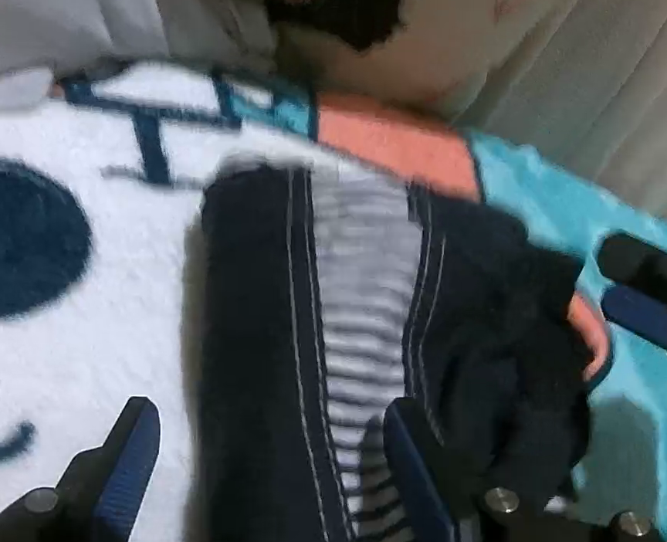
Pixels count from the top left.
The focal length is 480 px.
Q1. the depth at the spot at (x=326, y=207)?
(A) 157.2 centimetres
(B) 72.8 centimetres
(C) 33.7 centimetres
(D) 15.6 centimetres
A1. D

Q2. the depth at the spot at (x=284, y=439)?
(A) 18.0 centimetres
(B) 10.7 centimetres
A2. B

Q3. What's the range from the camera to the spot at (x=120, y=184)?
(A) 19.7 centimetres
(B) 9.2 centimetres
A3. A

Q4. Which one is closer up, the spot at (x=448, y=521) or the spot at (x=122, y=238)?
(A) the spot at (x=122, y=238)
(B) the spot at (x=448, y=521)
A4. B

